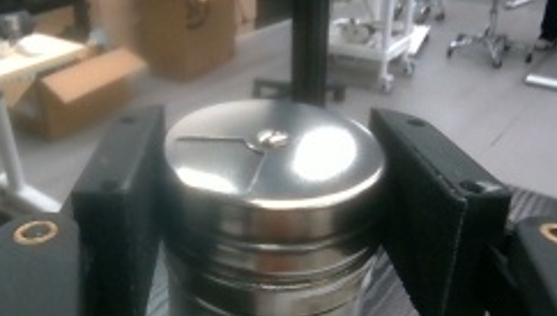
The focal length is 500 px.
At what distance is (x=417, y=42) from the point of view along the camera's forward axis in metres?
3.034

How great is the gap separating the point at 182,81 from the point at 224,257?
2696mm

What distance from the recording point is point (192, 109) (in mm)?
2386

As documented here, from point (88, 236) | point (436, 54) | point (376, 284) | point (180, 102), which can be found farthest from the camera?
point (436, 54)

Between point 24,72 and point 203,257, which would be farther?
point 24,72

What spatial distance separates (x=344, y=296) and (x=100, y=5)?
106.79 inches

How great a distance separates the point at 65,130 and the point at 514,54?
2576 millimetres

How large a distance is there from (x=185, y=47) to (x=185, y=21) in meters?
0.134

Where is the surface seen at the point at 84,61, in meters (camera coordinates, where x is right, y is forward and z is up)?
(-0.859, 2.102, 0.426)

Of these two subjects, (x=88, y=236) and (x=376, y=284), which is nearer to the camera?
(x=88, y=236)

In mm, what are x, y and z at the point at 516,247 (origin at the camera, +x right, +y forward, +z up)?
(32, 72, -12)

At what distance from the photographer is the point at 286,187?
74mm

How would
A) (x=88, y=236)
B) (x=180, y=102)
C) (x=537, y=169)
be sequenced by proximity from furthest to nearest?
(x=180, y=102) > (x=537, y=169) > (x=88, y=236)

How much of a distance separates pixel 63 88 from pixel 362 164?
7.018 ft

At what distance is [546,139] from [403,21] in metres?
1.073

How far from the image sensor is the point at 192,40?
2560 mm

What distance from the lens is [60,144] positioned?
2.061 meters

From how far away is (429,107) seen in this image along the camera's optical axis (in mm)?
2467

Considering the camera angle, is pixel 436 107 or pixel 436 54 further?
pixel 436 54

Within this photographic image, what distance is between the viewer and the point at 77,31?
2377mm

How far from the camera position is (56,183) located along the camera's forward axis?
1.810 m

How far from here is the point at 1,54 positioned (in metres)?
1.210

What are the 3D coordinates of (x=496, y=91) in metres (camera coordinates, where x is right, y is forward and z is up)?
(1.078, 2.638, 0.340)
